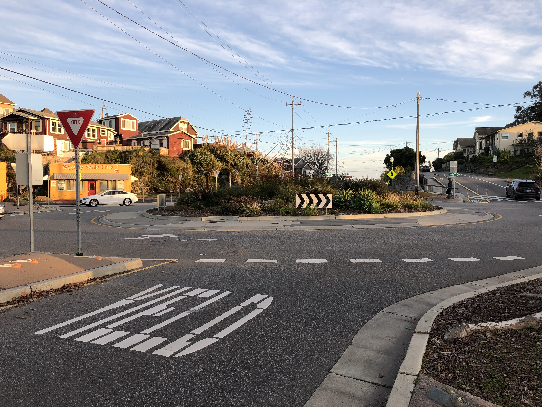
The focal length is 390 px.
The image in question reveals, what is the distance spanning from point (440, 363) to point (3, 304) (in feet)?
18.8

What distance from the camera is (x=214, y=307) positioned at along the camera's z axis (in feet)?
18.3

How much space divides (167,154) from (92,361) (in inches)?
2231

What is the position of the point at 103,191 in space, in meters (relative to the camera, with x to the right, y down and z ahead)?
(-16.44, -1.14, 38.06)

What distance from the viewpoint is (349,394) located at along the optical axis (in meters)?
3.30

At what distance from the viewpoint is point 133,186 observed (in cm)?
5328

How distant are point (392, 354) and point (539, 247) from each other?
8.87m

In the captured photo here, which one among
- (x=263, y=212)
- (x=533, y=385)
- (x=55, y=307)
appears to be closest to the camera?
(x=533, y=385)

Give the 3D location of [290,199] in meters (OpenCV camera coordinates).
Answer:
(1.03, -0.21, 20.03)

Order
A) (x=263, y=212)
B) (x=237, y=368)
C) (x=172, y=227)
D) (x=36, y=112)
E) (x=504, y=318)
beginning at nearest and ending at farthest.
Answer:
(x=237, y=368) < (x=504, y=318) < (x=172, y=227) < (x=263, y=212) < (x=36, y=112)

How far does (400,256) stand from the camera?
940cm

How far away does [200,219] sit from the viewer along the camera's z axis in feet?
58.0

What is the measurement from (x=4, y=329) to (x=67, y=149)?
5927cm

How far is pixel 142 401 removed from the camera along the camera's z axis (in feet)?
10.3

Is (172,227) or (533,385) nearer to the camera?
(533,385)

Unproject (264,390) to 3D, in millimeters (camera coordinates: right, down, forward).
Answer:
(-53, 1621, 3367)

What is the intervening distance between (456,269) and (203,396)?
6529 millimetres

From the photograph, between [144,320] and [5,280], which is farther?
[5,280]

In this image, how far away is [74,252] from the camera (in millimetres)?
9891

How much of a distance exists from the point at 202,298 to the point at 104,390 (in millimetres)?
2714

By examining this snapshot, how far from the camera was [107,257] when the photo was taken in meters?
9.41

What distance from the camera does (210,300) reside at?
5.86m

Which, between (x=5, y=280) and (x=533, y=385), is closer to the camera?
(x=533, y=385)
